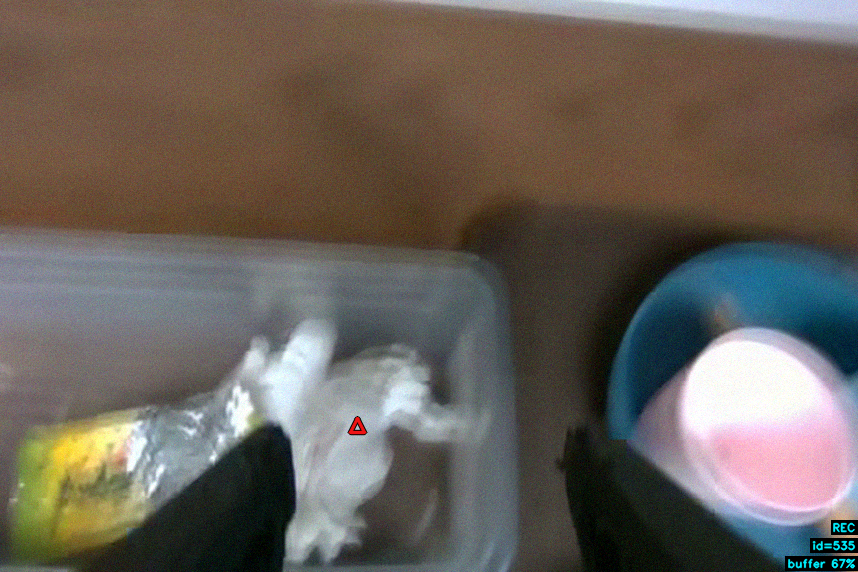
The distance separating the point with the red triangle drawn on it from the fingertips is 213 mm.
